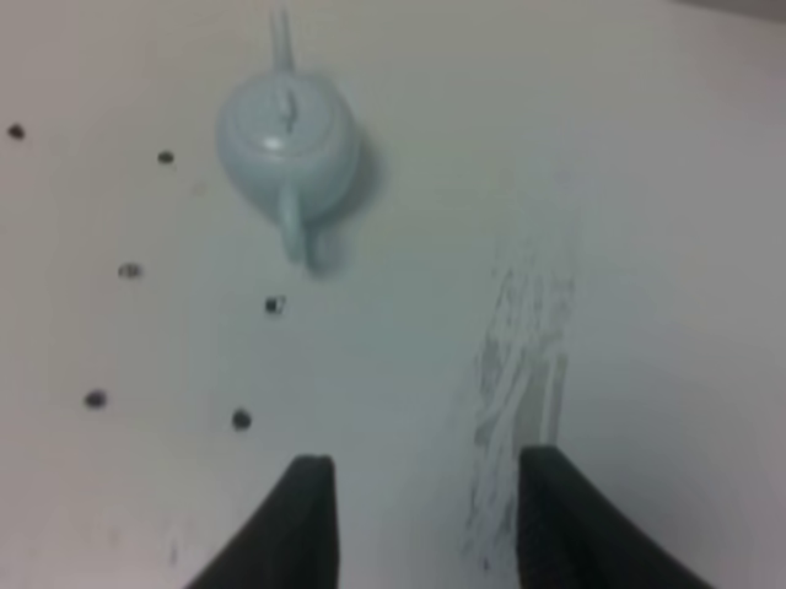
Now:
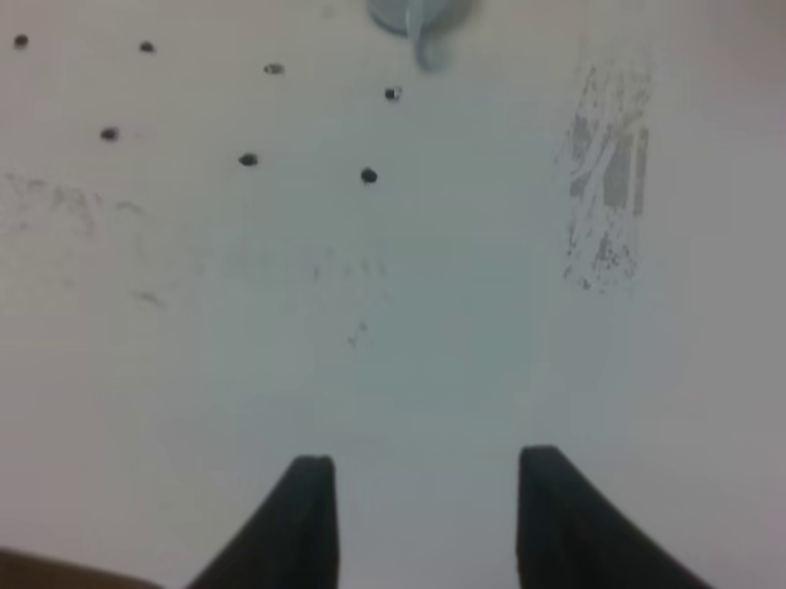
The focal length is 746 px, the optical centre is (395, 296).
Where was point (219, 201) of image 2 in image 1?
[56, 466]
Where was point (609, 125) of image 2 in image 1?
[523, 349]
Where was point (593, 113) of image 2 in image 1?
[506, 332]
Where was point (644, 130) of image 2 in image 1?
[561, 358]
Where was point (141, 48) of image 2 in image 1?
out of view
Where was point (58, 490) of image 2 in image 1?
out of view
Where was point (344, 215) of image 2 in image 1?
[207, 482]
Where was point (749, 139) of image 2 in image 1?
[678, 369]
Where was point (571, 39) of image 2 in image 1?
[489, 226]
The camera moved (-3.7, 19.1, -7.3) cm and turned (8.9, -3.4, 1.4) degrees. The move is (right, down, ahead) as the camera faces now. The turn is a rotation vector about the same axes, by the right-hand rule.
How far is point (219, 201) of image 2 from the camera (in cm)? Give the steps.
In image 1: (56, 466)
Lens distortion: small
Corrected for the turn = (56, 466) rotated by (-8.9, 3.4, -1.4) degrees = (99, 595)
Parallax in y = 595 − 201 = 394 px
Pixels from centre = 595 − 296 = 299 px
Depth = (focal length × move down − pixels from centre × move ahead) / parallax = (746 × 19.1 − 299 × (-7.3)) / 394 = (14248.6 − (-2182.7)) / 394 = 16431.3 / 394 = 41.7 cm
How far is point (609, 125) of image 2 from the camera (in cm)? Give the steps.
In image 1: (523, 349)
Lens distortion: small
Corrected for the turn = (523, 349) rotated by (-8.9, 3.4, -1.4) degrees = (576, 465)
Parallax in y = 465 − 125 = 340 px
Pixels from centre = 465 − 296 = 169 px
Depth = (focal length × move down − pixels from centre × move ahead) / parallax = (746 × 19.1 − 169 × (-7.3)) / 340 = (14248.6 − (-1233.7)) / 340 = 15482.3 / 340 = 45.5 cm
